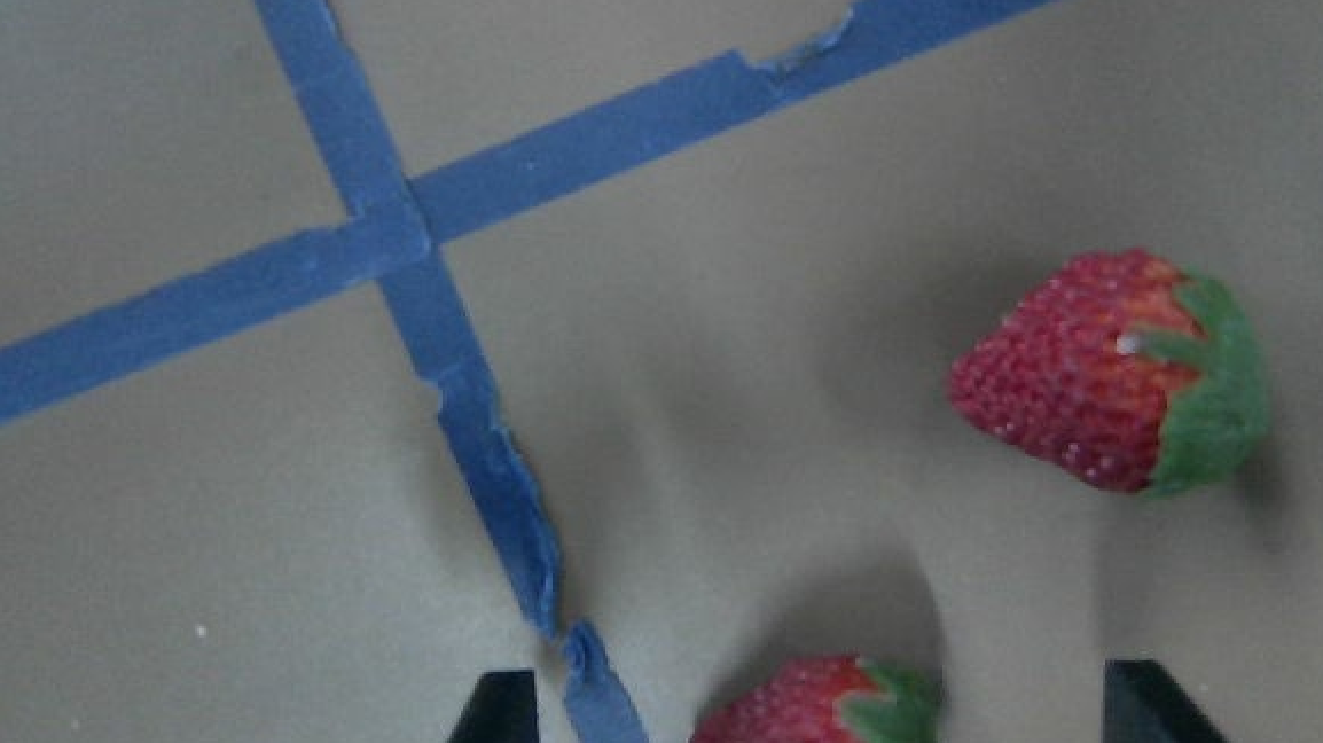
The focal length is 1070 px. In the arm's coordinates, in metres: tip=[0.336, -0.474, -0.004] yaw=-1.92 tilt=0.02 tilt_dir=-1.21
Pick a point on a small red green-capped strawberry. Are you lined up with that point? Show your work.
Small red green-capped strawberry: pixel (1122, 374)
Going straight down, the gripper lands at: (815, 703)
Error right in the image: about 0.036 m
Error up in the image: about 0.053 m
Image right, in the arm's axes = (cos(yaw), sin(yaw)) = (cos(-1.92), sin(-1.92)) = (-0.342, -0.940)
Image up, in the arm's axes = (-sin(yaw), cos(yaw)) = (0.940, -0.342)
Move = error right * image right + error up * image up = 0.036 * (-0.342, -0.940) + 0.053 * (0.940, -0.342) = (0.038, -0.052) m
Goal = tip + move = (0.336, -0.474) + (0.038, -0.052) = (0.374, -0.526) m
Length of the move = sqrt(0.038^2 + (-0.052)^2) = 0.064 m
Lined up (within 0.02 m)? 0.064 >= 0.02, so no
